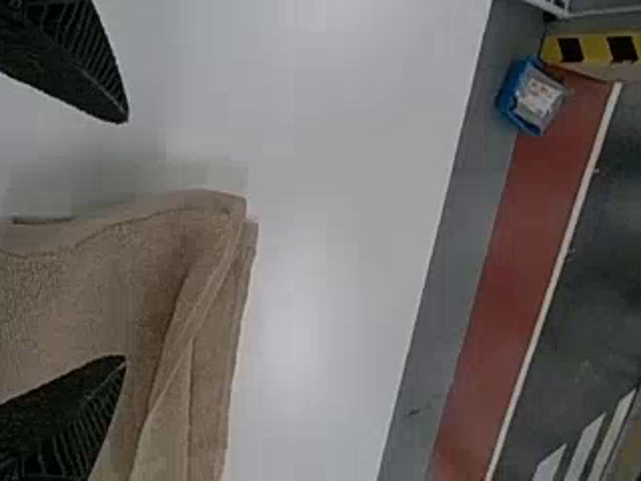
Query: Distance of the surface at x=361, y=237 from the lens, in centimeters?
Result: 39.6 cm.
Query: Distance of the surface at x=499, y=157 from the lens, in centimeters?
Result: 195.2 cm.
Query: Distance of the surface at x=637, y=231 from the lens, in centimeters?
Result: 352.1 cm.
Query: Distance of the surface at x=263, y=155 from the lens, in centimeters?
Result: 30.9 cm.
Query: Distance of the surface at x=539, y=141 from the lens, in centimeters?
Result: 212.7 cm.
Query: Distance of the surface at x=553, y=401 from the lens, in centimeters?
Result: 362.7 cm.
